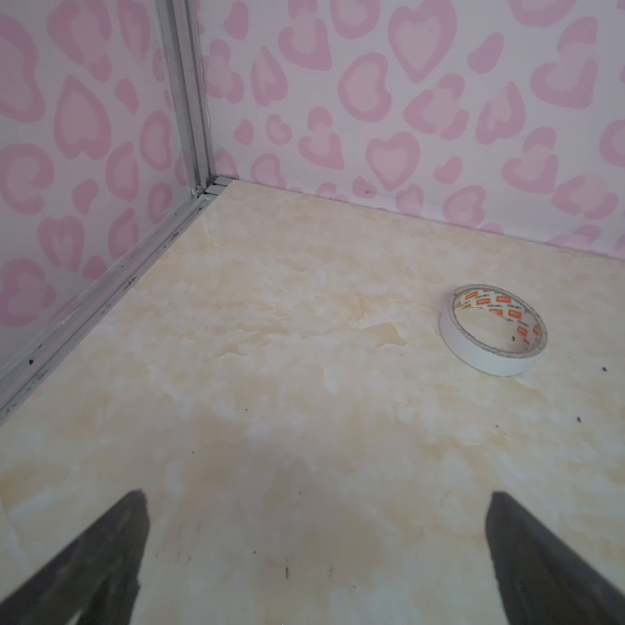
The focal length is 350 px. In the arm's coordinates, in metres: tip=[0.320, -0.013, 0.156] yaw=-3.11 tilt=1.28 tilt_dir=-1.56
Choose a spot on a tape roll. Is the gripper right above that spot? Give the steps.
Tape roll: at (495, 361)
Going straight down, the gripper lands at: (289, 614)
Gap right in the picture ≈ 0.172 m
Gap up in the picture ≈ 0.160 m
Picture right, in the arm's axes = (cos(yaw), sin(yaw)) = (cos(-3.11), sin(-3.11)) = (-1.000, -0.032)
Picture up, in the arm's axes = (-sin(yaw), cos(yaw)) = (0.032, -1.000)
Move = gap right × picture right + gap up × picture up = 0.172 × (-1.000, -0.032) + 0.160 × (0.032, -1.000) = (-0.167, -0.166) m
New position = tip + move = (0.320, -0.013) + (-0.167, -0.166) = (0.153, -0.179) m
Distance to move = √((-0.167)² + (-0.166)²) = 0.235 m
Lined up (within 0.02 m)? 0.235 ≥ 0.02, so no
